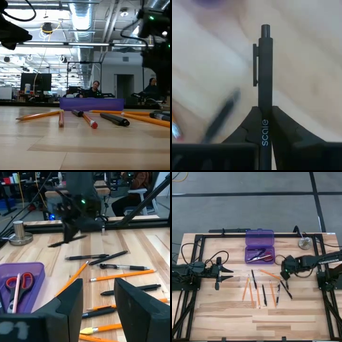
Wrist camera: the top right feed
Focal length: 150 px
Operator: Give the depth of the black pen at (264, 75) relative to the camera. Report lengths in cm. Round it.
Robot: 10 centimeters.
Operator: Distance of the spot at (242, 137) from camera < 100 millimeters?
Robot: Yes.
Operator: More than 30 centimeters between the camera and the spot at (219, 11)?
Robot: No.
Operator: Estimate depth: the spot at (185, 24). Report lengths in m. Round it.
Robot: 0.16 meters.
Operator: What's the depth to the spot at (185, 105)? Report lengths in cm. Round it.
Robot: 15 centimeters.
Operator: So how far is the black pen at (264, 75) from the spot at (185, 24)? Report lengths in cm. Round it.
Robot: 11 centimeters.
